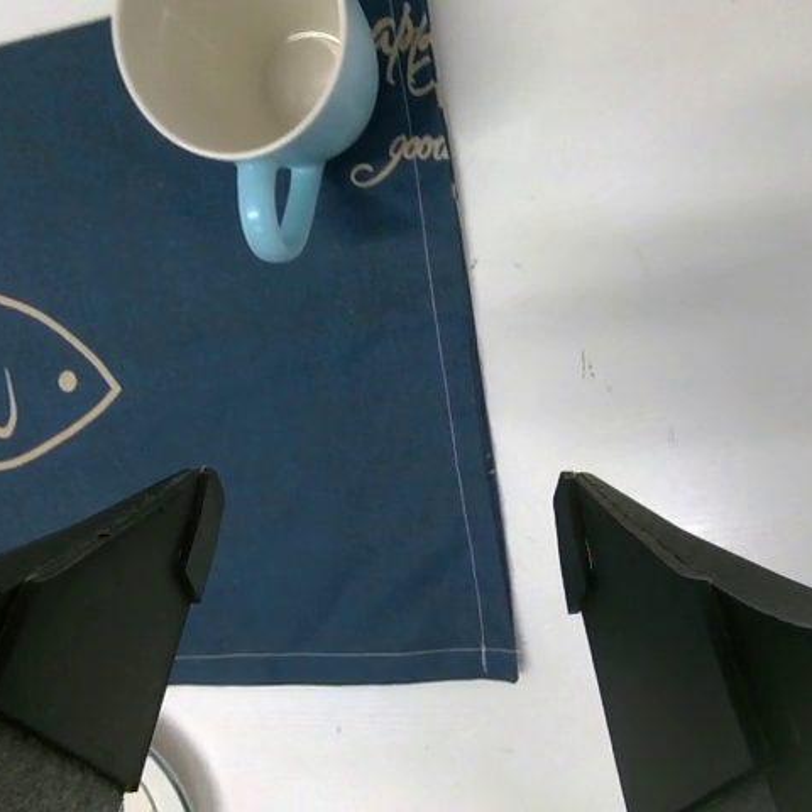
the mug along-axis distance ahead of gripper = 22.9 cm
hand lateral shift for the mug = left by 6.5 cm
